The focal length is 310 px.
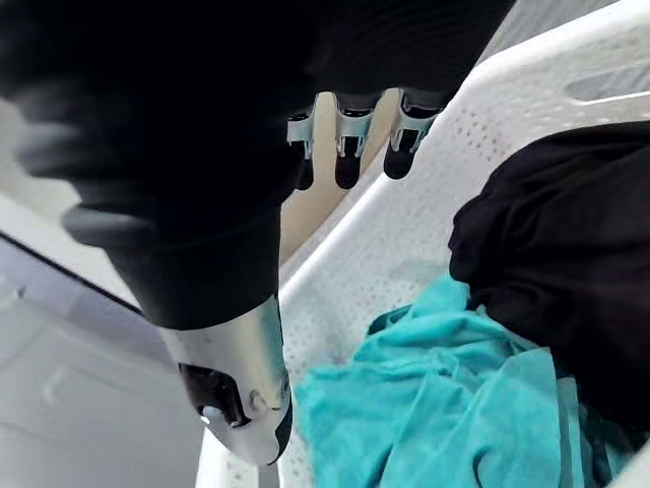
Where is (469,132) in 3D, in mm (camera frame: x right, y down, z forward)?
(137, -110, 275)

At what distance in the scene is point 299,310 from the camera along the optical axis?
292 mm

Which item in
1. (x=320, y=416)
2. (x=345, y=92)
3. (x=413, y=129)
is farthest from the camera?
(x=320, y=416)

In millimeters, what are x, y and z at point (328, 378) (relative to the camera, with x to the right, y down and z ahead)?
(11, 118, 293)

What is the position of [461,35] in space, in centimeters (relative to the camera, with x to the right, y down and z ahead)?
(3.2, -4.8, 6.6)

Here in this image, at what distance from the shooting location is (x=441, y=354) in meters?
0.24

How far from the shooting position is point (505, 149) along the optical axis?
0.28m

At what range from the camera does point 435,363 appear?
238 mm

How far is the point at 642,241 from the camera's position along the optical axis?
0.15m

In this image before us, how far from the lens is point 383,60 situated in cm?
6.5

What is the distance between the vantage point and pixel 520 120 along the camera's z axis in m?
0.25

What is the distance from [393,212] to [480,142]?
0.10 m

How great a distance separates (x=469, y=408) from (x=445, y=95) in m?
0.17

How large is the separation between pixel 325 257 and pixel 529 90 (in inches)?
8.13

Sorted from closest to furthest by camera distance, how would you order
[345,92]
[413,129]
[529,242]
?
1. [345,92]
2. [413,129]
3. [529,242]

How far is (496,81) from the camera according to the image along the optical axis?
0.781 feet

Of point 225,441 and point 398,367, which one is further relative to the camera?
point 398,367

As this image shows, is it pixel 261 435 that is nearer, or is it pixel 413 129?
pixel 261 435

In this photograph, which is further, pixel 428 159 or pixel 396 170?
pixel 428 159

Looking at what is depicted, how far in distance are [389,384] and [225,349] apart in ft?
0.74

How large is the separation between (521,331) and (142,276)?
22.1 cm

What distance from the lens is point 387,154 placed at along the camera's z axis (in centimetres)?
16.5
